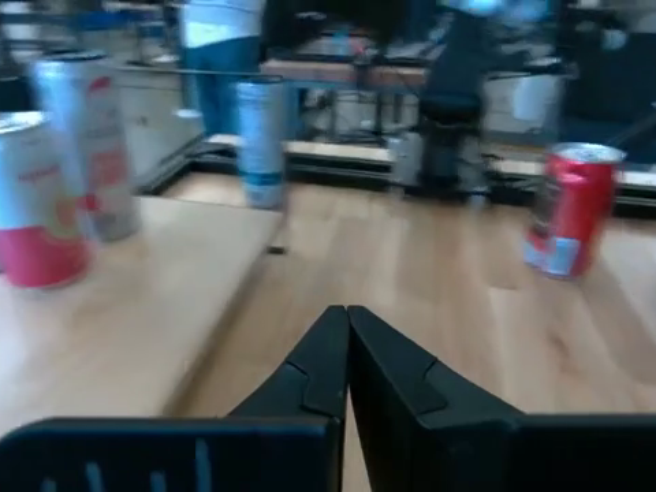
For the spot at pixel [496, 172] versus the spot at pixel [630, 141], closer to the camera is the spot at pixel [630, 141].
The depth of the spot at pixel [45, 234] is 30 cm.
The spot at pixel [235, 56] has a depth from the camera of 194 cm.
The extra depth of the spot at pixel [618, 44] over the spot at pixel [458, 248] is 80 cm.
